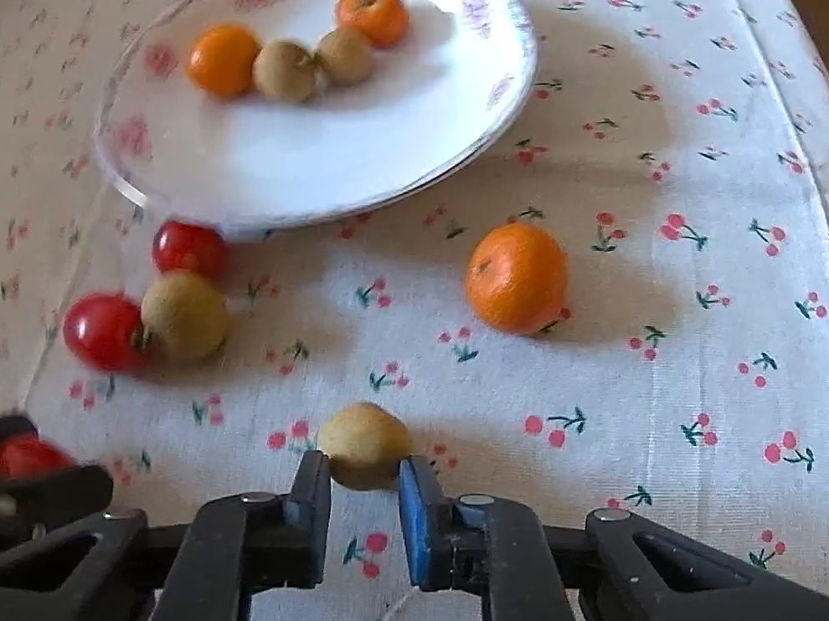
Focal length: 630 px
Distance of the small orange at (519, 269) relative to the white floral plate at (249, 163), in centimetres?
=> Approx. 12.6 centimetres
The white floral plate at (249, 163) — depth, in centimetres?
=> Approx. 25.1 centimetres
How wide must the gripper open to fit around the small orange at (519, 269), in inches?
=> Approx. 1.2 inches
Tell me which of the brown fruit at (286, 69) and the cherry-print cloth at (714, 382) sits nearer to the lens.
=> The cherry-print cloth
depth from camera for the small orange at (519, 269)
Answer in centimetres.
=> Approx. 18.3 centimetres
